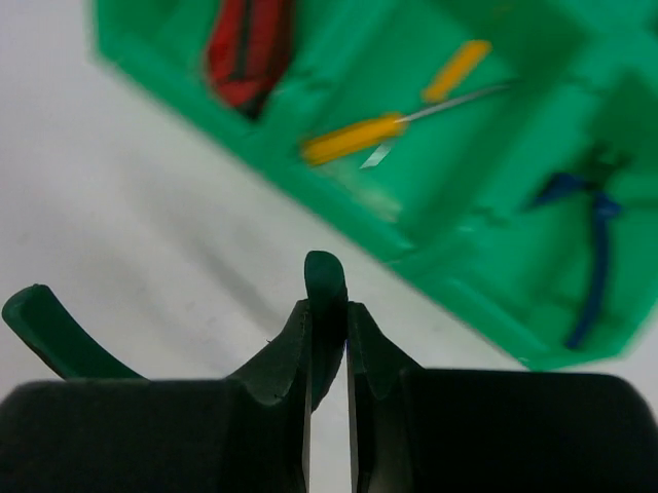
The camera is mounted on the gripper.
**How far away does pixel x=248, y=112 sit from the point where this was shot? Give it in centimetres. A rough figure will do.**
23 centimetres

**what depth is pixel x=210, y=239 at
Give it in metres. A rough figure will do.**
0.29 metres

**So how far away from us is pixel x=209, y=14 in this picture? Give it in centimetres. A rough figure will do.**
27 centimetres

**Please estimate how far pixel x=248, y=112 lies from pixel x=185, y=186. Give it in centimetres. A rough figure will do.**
8 centimetres

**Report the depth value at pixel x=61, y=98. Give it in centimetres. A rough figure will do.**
27 centimetres

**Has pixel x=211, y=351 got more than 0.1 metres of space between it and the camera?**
yep

